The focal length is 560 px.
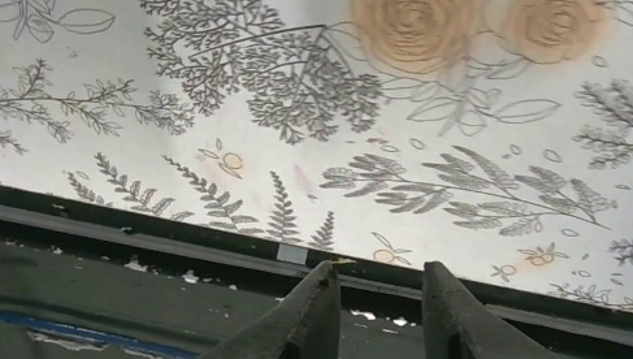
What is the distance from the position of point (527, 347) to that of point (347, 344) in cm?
19.9

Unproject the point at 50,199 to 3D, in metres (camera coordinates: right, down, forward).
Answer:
(-0.116, 0.009, 0.261)

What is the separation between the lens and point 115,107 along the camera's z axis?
22.0cm

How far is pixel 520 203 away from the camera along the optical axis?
0.205 metres

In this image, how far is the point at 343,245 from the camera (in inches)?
9.32

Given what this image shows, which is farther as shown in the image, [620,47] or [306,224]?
[306,224]

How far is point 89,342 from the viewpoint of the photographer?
1.021ft

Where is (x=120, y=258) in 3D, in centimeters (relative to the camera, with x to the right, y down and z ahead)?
(-9.1, 3.7, 27.4)

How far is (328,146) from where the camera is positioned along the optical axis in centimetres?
20.9

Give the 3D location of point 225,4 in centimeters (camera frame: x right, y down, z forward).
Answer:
(-2.8, -5.5, 18.6)

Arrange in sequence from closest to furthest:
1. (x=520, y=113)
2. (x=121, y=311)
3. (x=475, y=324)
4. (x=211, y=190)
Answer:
(x=475, y=324) < (x=520, y=113) < (x=211, y=190) < (x=121, y=311)

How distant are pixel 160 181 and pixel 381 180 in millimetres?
91

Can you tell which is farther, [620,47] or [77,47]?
[77,47]

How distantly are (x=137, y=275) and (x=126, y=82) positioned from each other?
0.338 feet

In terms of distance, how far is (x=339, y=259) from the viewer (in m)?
0.245

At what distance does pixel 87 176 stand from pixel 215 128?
0.217 ft

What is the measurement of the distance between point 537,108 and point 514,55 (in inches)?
0.82

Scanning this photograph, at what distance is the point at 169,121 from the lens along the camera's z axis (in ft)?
0.718

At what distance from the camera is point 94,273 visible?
28.2 centimetres

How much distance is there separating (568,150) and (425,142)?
0.050m

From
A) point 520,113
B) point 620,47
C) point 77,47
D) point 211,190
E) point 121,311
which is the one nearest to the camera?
point 620,47

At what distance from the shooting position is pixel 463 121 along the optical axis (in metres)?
0.191

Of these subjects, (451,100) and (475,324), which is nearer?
(475,324)
